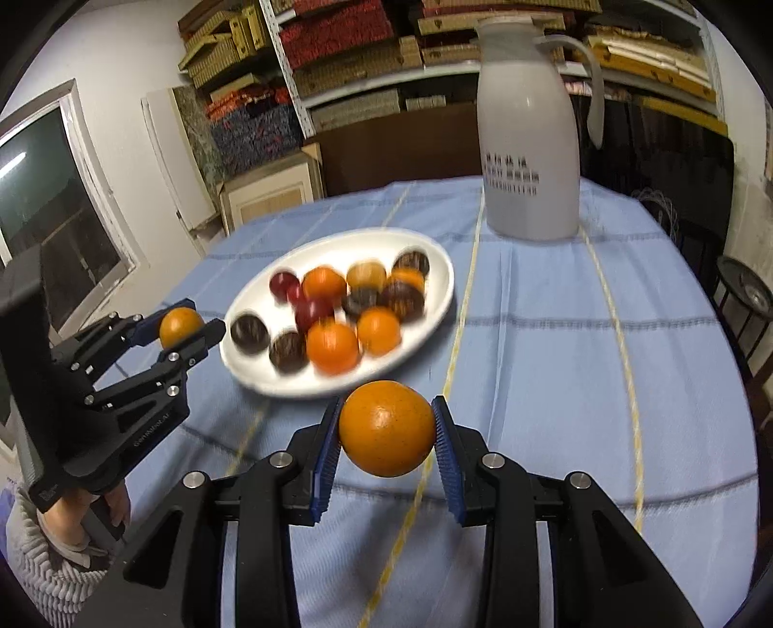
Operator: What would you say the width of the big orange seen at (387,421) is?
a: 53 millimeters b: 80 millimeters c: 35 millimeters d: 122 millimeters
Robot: c
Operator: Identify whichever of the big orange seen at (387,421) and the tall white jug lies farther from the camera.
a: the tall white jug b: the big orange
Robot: a
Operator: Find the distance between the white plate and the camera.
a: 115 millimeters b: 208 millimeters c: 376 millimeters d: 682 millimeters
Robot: c
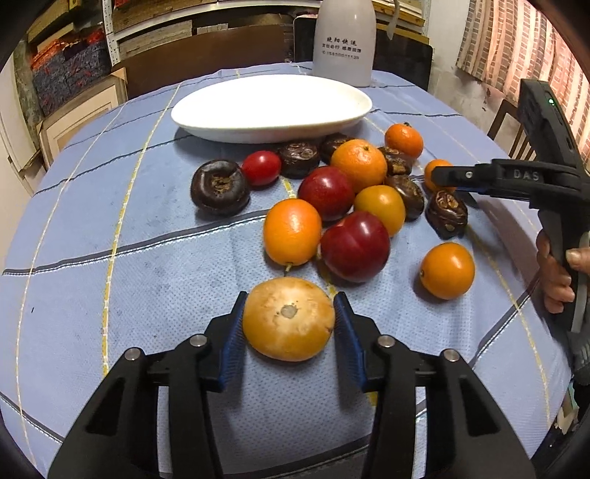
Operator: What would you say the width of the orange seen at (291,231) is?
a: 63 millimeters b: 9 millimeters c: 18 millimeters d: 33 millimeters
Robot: d
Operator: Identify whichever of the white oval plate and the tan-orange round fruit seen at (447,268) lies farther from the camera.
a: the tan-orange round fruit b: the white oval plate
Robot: b
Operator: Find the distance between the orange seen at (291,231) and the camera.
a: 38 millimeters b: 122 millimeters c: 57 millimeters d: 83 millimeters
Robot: b
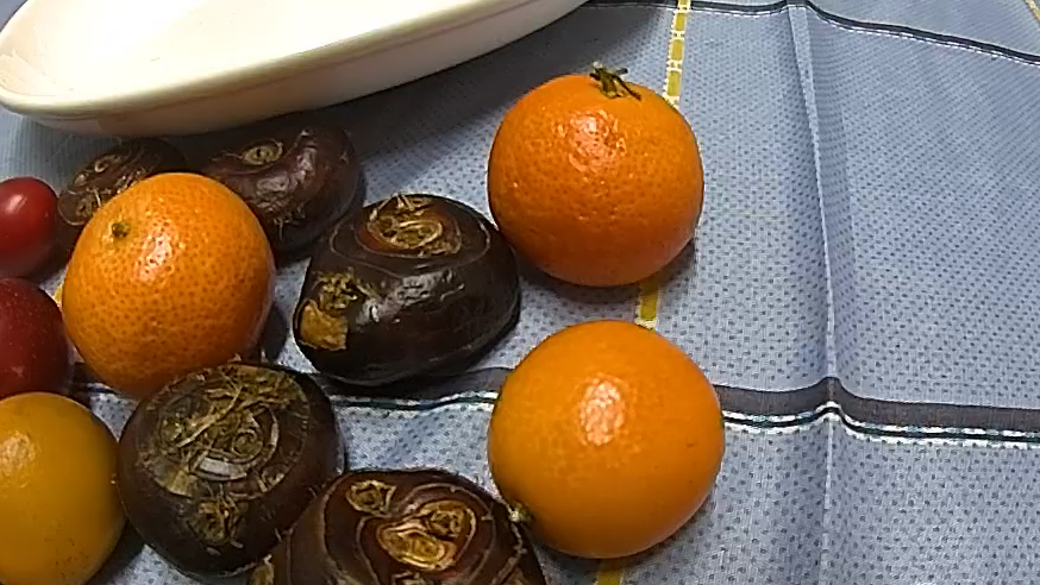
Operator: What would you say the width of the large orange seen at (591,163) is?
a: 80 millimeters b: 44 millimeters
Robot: b
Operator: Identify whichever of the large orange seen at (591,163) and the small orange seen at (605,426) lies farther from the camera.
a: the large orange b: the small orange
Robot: a
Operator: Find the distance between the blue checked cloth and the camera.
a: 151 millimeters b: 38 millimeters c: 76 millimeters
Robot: a
